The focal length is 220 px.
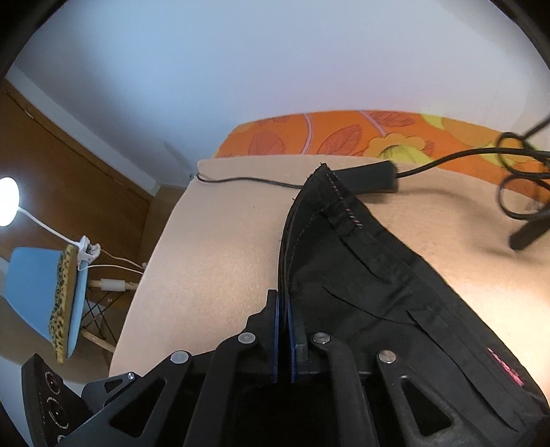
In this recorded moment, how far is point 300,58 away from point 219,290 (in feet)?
0.920

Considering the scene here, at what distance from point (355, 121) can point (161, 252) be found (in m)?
0.323

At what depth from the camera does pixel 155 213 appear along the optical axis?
45.90 inches

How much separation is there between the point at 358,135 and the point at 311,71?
0.108 m

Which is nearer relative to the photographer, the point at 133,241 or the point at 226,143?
the point at 226,143

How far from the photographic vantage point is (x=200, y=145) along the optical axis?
55.9 cm

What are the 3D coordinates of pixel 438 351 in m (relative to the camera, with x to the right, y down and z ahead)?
(0.096, 0.073, 0.080)

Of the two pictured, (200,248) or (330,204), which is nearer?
(330,204)

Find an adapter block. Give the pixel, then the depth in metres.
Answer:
(367, 177), 0.143 metres

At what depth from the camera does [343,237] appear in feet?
0.475

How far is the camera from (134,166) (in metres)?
1.168

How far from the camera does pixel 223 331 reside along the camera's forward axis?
0.170 m

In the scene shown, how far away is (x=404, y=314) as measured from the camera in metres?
0.104

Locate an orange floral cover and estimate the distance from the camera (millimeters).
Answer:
(346, 134), 216 millimeters

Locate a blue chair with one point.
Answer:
(39, 297)

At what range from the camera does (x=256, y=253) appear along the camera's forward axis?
0.641 feet

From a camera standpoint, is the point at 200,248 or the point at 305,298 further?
the point at 200,248

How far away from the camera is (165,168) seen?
3.109ft

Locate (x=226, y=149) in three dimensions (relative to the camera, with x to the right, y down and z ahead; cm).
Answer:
(-8.7, -13.2, 36.2)

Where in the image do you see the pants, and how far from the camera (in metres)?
[381,294], 0.117 metres

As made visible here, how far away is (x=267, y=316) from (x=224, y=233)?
15.8 cm

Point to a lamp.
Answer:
(6, 202)
